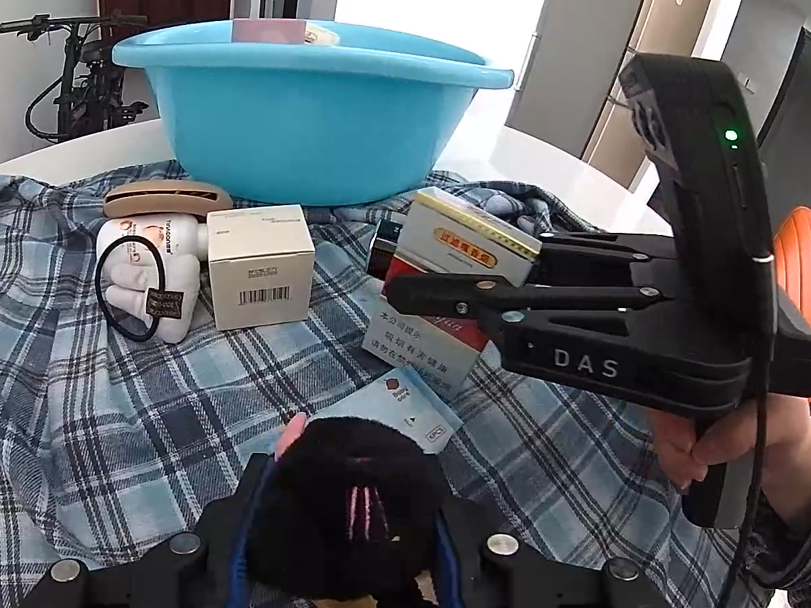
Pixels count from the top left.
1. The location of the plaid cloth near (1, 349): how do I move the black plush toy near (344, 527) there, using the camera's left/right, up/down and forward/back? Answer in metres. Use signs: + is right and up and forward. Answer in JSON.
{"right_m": -0.188, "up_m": 0.041, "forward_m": 0.086}
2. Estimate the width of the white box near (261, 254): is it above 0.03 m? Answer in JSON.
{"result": true}
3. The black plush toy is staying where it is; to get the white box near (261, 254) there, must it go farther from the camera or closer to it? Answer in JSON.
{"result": "closer"}
